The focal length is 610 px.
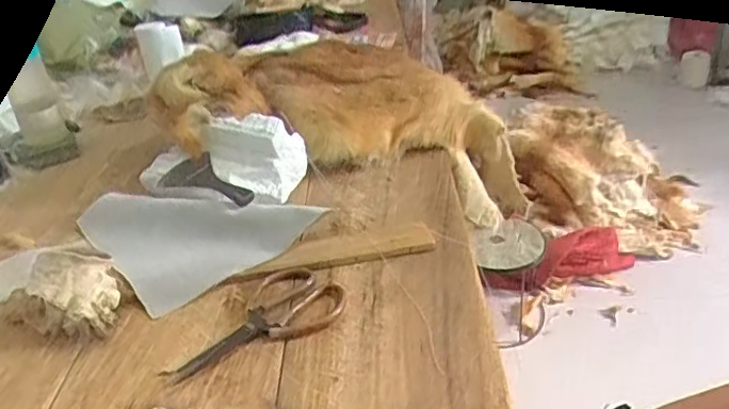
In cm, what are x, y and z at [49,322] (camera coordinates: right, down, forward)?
(-32.4, 12.1, 63.1)

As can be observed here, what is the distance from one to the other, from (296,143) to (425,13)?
142.6 cm

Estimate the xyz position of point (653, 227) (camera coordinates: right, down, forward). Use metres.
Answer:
(1.056, 0.084, 2.240)

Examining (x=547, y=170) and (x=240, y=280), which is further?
(x=547, y=170)

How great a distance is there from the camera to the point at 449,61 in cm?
277.5

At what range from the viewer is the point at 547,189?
2039mm

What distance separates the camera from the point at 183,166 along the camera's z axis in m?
0.826

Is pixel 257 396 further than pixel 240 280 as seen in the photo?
No

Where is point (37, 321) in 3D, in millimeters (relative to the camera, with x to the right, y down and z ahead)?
(-344, 123, 646)

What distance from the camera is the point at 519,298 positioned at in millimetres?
1899

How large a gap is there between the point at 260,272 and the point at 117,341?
0.164 m

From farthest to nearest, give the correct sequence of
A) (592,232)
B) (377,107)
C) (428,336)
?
1. (592,232)
2. (377,107)
3. (428,336)

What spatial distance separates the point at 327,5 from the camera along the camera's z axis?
156.5cm

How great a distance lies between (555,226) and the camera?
2.041 meters

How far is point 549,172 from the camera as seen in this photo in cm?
205.7

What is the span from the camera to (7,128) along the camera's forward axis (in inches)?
39.50

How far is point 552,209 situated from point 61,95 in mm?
1486

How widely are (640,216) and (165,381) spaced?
2.038 meters

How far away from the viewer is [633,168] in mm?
2361

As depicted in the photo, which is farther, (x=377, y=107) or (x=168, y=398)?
(x=377, y=107)

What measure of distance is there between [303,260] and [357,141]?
24.5 cm

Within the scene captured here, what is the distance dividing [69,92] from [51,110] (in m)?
0.255

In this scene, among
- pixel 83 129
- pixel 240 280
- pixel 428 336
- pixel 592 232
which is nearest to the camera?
pixel 428 336
